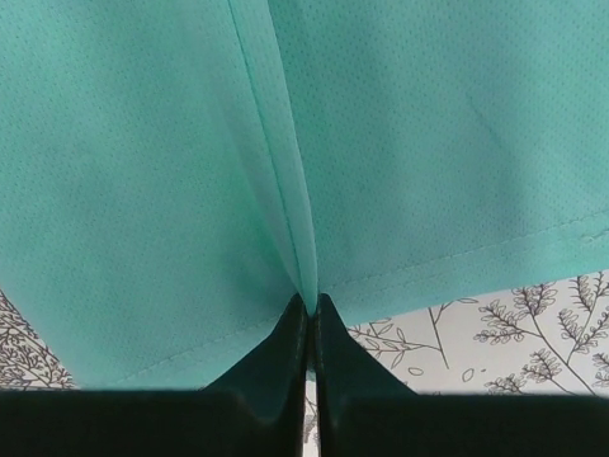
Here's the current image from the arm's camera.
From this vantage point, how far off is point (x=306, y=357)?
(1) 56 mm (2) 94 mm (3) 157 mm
2
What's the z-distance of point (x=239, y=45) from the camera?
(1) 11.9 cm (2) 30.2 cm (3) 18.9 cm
1
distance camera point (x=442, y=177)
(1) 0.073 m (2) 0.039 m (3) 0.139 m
3
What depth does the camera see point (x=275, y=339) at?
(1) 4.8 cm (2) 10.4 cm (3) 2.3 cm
2
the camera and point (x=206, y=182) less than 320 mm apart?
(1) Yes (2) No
1
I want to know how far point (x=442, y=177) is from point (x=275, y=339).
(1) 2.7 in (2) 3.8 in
1
